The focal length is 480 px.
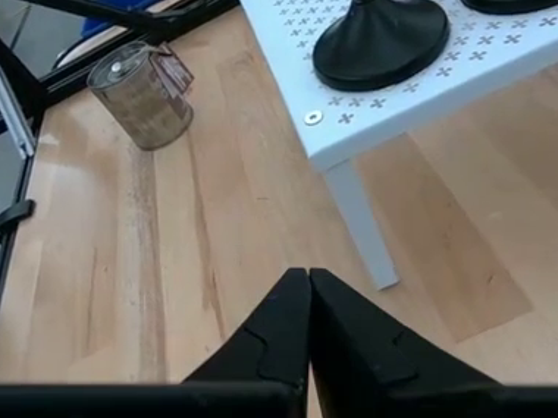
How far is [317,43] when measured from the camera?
0.256 meters

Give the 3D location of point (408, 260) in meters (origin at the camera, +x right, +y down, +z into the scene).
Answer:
(0.086, 0.034, 0.322)

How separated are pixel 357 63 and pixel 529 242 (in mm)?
163

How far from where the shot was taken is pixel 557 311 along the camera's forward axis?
0.269 meters

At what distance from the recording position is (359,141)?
0.219 meters

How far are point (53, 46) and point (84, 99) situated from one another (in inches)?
112.75

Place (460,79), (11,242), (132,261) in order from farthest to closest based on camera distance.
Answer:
(11,242), (132,261), (460,79)

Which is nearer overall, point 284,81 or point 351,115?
point 351,115

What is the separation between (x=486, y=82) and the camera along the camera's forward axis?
211 mm

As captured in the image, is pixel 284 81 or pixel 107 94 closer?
pixel 284 81

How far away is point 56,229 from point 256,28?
0.328 m

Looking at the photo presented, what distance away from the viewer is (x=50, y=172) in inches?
23.07

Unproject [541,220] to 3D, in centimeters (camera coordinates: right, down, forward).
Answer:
(16.4, 0.7, 30.5)

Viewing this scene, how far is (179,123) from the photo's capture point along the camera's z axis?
20.30 inches

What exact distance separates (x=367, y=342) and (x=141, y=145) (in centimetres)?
49.3

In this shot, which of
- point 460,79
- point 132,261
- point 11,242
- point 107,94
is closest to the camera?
point 460,79

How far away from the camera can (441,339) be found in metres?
0.282

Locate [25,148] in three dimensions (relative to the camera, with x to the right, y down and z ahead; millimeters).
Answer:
(-348, -83, 635)

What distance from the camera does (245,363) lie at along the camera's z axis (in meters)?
0.063

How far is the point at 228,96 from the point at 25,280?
289 mm

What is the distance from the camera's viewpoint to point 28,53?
318.9 cm

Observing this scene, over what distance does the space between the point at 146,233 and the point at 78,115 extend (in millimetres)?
308

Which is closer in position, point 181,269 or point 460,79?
point 460,79
